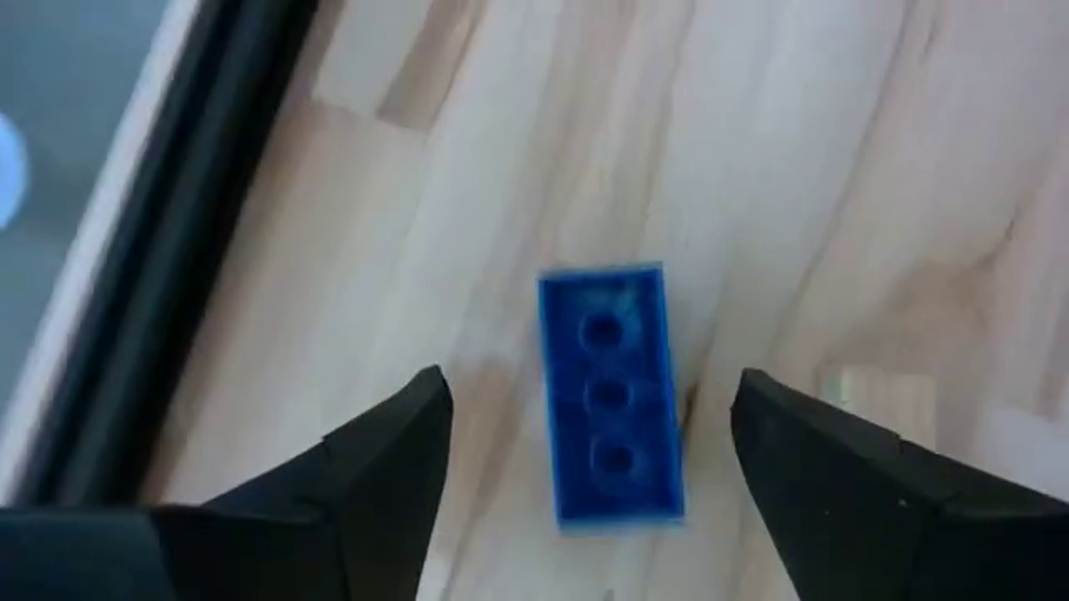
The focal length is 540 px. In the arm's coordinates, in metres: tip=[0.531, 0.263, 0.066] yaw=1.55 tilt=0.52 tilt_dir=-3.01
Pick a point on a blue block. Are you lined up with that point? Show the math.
Blue block: pixel (607, 358)
Spot straight below the gripper: (589, 399)
Error right in the image ≈ 0.005 m
Error up in the image ≈ 0.009 m
Image right, in the arm's axes = (cos(yaw), sin(yaw)) = (cos(1.55), sin(1.55)) = (0.021, 1.000)
Image up, in the arm's axes = (-sin(yaw), cos(yaw)) = (-1.000, 0.021)
Move = error right × image right + error up × image up = 0.005 × (0.021, 1.000) + 0.009 × (-1.000, 0.021) = (-0.009, 0.005) m
New position = tip + move = (0.531, 0.263) + (-0.009, 0.005) = (0.522, 0.268) m
Distance to move = √((-0.009)² + 0.005²) = 0.010 m
Lined up (within 0.02 m)? 0.010 < 0.02, so yes
